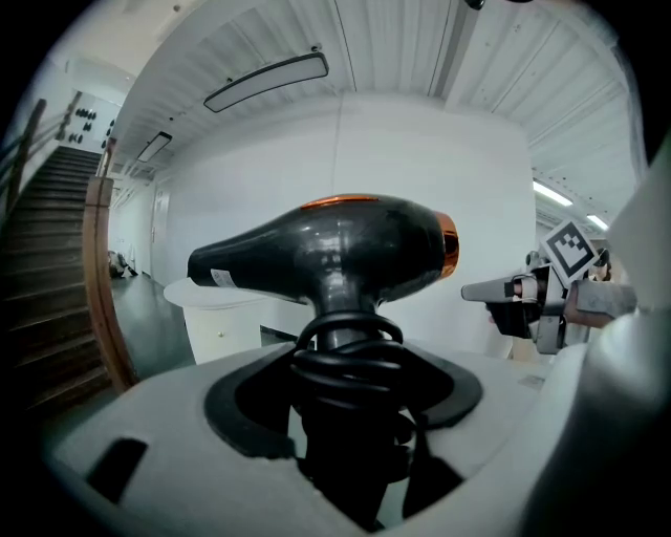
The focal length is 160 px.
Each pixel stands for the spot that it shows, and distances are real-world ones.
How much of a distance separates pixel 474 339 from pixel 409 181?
4.642 ft

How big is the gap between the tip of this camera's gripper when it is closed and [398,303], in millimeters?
1122

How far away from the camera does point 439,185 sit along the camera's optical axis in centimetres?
102.6

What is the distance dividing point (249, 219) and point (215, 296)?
1190 mm

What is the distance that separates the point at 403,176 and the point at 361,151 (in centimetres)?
41.6

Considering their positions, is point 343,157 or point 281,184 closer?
point 343,157

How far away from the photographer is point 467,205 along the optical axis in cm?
98.1

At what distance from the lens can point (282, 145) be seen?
1.318 m

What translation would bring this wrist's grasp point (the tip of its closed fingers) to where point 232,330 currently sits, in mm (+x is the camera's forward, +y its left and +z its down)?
(503, 491, 241)

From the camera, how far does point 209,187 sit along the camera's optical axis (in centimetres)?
159.4

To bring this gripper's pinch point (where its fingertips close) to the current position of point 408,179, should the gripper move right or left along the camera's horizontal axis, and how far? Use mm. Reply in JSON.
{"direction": "right", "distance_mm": 539}

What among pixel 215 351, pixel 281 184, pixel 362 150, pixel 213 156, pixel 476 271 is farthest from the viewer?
pixel 213 156

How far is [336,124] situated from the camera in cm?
117.6

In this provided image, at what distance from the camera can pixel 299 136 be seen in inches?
50.02

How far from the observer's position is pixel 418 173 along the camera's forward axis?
1058 mm

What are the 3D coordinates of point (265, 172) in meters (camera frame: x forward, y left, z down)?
(1.386, 0.736, -0.957)

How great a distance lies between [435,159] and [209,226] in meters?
2.507

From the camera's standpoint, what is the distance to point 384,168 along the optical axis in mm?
1126

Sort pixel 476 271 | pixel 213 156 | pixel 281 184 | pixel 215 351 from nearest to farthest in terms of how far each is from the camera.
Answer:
1. pixel 215 351
2. pixel 476 271
3. pixel 281 184
4. pixel 213 156

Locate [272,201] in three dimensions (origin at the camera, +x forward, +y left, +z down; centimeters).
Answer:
(140.1, 64.0, -62.6)

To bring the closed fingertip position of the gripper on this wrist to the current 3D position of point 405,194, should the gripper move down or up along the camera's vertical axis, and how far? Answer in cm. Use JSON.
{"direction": "up", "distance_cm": 61.1}

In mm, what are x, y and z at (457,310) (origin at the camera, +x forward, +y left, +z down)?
(1039, -929, 347)

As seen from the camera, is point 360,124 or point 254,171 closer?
point 360,124

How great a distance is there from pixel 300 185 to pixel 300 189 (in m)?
0.041

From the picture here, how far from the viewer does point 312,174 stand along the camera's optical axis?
128.3cm

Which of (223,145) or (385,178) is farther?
(223,145)

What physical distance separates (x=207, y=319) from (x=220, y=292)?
5.21 inches
